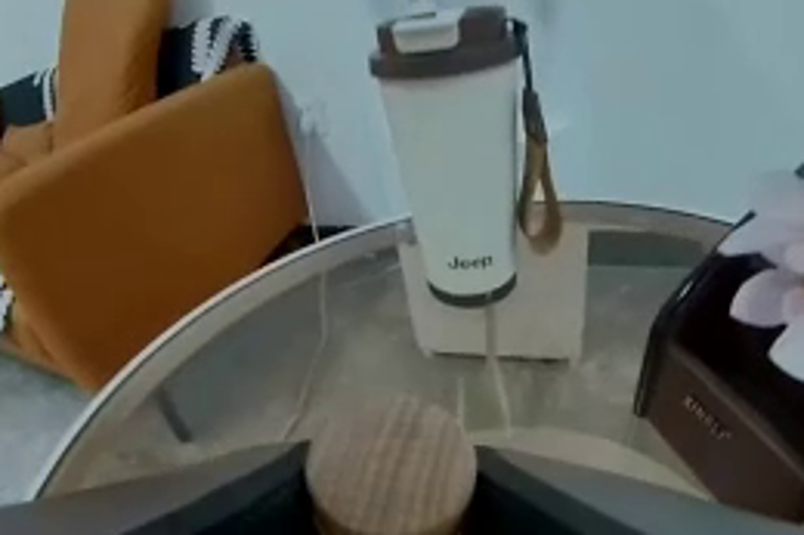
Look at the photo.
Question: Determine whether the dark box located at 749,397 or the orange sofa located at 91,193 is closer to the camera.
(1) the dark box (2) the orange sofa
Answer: 1

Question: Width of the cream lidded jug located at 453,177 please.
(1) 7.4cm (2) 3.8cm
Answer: 1

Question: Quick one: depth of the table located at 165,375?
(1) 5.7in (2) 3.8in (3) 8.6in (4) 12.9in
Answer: 4

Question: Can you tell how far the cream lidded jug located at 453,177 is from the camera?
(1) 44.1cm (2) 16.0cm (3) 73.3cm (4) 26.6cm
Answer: 4

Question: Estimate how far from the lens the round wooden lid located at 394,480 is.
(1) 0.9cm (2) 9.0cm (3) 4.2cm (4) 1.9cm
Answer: 2

